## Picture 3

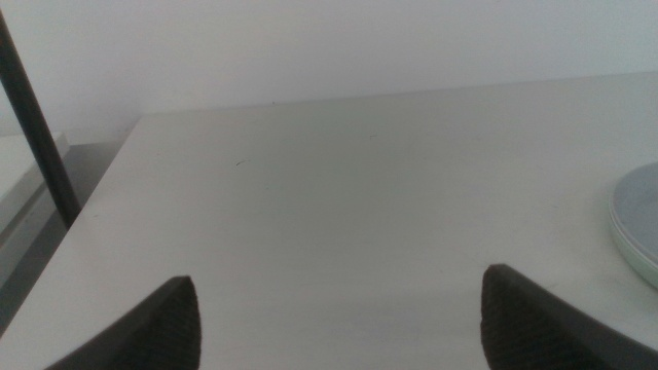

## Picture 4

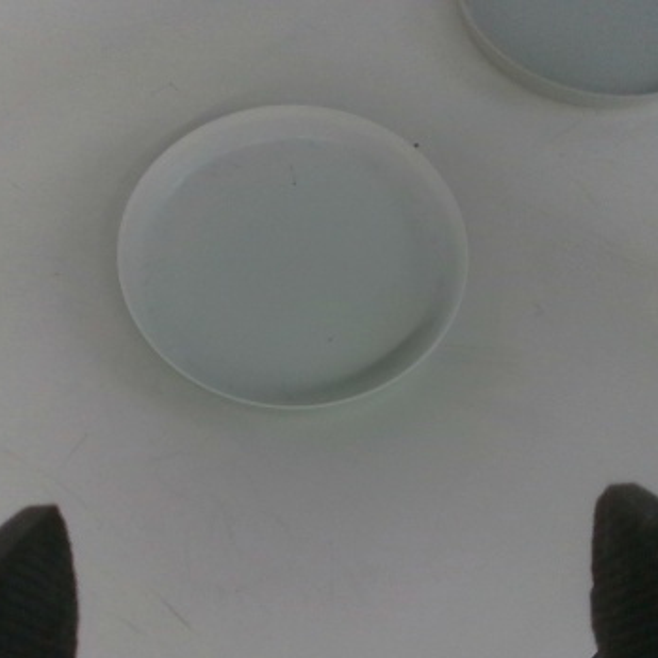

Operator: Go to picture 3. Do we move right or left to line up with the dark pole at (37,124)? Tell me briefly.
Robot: Should be left.
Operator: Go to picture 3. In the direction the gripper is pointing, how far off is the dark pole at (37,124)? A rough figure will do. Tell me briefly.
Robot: About 28cm, forward only.
